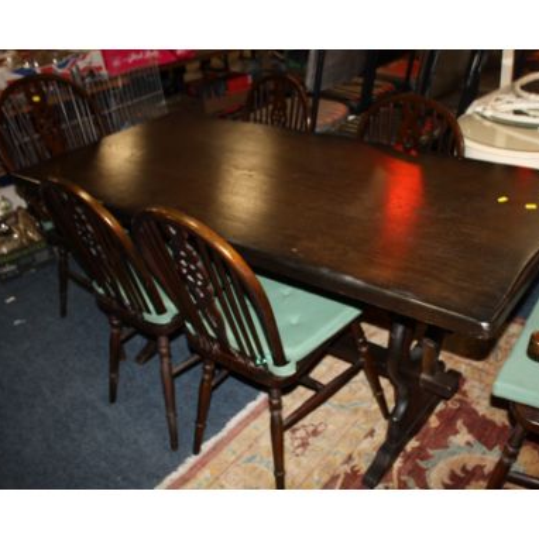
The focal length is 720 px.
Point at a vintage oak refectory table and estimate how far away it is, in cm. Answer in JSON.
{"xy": [349, 227], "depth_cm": 183.9}
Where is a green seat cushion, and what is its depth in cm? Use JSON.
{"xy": [304, 321], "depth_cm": 195.2}
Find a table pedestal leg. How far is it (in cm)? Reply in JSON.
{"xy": [411, 391], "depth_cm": 215.6}
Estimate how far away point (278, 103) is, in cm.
282.0
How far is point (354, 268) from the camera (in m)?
1.685
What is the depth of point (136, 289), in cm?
202.0
